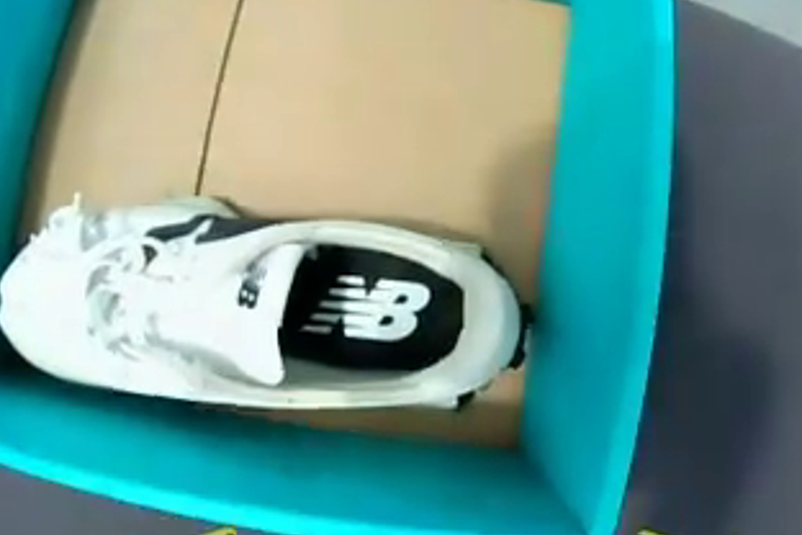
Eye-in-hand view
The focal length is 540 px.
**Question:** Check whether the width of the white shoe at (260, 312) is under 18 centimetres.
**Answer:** yes

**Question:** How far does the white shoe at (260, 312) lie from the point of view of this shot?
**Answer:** approx. 19.1 centimetres

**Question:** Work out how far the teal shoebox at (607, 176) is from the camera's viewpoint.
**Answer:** approx. 21.3 centimetres

